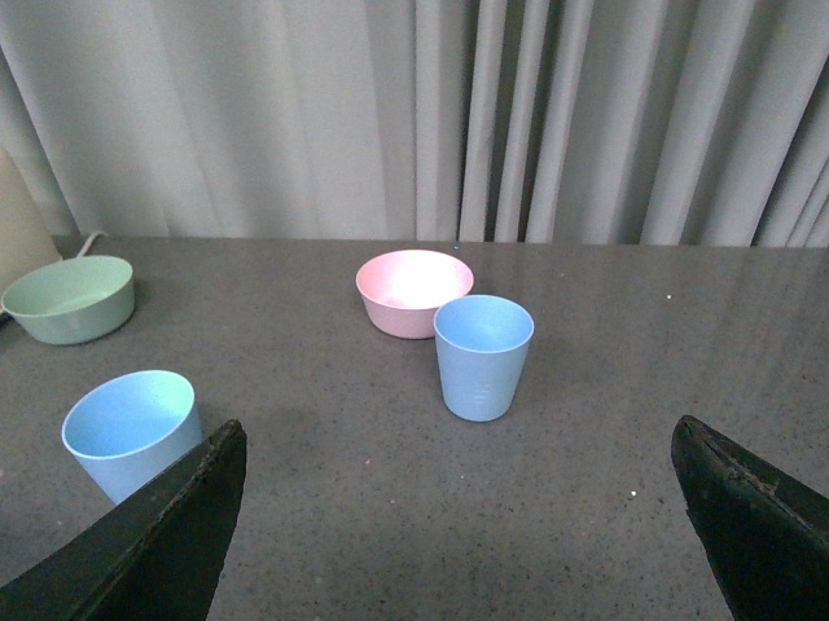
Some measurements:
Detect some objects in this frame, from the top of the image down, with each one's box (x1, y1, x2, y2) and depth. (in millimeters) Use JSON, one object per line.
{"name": "gray curtain", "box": [0, 0, 829, 247], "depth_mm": 630}
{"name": "beige cylindrical object", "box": [0, 146, 61, 294], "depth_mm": 574}
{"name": "pink bowl", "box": [356, 250, 474, 339], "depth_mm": 575}
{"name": "light green bowl", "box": [0, 256, 135, 344], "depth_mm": 574}
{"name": "light blue cup", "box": [434, 295, 534, 422], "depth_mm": 439}
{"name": "light blue cup", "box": [62, 370, 202, 505], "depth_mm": 347}

